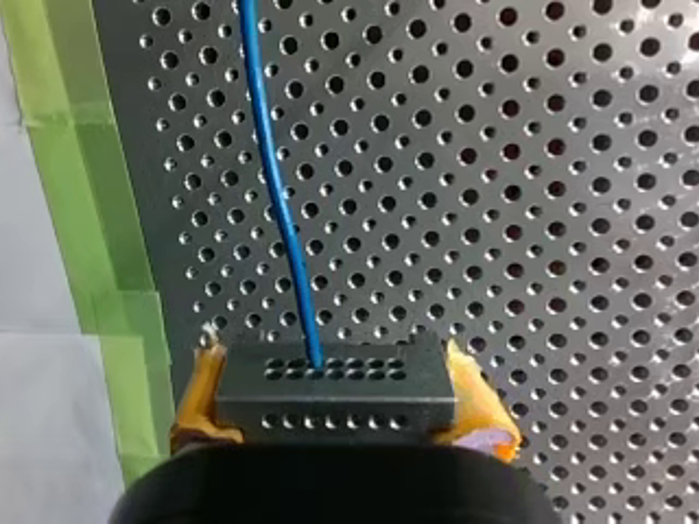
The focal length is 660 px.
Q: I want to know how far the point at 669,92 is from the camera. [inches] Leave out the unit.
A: 11.9
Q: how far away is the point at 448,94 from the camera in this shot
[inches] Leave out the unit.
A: 12.6
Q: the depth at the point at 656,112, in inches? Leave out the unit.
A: 12.0
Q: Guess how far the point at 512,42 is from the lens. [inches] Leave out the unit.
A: 11.9
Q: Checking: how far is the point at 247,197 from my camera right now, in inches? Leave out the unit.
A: 13.4
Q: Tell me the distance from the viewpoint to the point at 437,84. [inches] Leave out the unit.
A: 12.3
